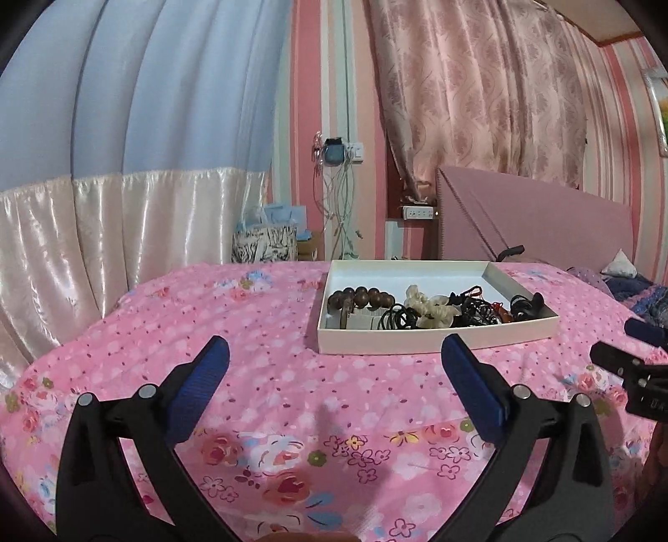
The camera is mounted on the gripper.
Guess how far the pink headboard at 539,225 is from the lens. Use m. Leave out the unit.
1.03
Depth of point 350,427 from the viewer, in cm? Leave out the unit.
18
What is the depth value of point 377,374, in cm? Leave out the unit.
24
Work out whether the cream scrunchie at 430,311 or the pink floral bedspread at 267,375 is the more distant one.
cream scrunchie
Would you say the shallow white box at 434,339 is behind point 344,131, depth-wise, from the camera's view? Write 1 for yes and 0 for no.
0
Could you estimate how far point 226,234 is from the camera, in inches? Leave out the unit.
26
